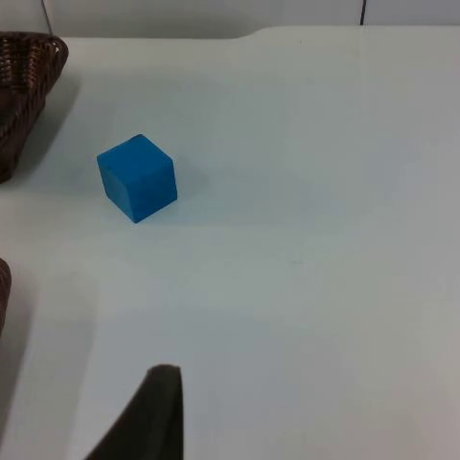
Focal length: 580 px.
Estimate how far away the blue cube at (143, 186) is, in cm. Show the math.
Physical size: about 6.6 cm
Endpoints: (120, 145), (157, 210)
Apparent size = sqrt((157 - 120)^2 + (210 - 145)^2) = 75 px
Depth = focal length * physical size / apparent size = 580 * 6.6 / 75 = 51.0 cm
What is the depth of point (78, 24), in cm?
75.6
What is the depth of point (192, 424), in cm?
40.1
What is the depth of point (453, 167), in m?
0.550
